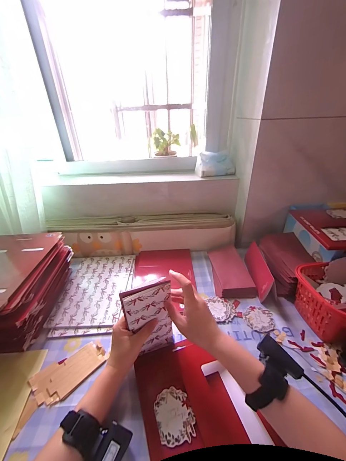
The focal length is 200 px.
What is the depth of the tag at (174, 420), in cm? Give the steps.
Endpoints: (170, 386), (182, 444)
True size ≈ 9.4 cm
Size in pixels = √((182 − 170)² + (444 − 386)²) = 59 px
Depth = focal length × true size / size in pixels = 200 × 9.4 / 59 = 31.9 cm
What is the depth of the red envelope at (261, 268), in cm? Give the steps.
Endpoints: (250, 245), (268, 294)
True size ≈ 14.9 cm
Size in pixels = √((268 − 250)² + (294 − 245)²) = 52 px
Depth = focal length × true size / size in pixels = 200 × 14.9 / 52 = 57.3 cm
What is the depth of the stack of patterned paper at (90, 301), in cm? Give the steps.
Endpoints: (47, 338), (135, 256)
True size ≈ 34.2 cm
Size in pixels = √((135 − 47)² + (338 − 256)²) = 120 px
Depth = focal length × true size / size in pixels = 200 × 34.2 / 120 = 57.0 cm
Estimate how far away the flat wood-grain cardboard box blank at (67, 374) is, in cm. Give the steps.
Endpoints: (34, 398), (105, 349)
True size ≈ 16.9 cm
Size in pixels = √((105 − 34)² + (398 − 349)²) = 86 px
Depth = focal length × true size / size in pixels = 200 × 16.9 / 86 = 39.3 cm
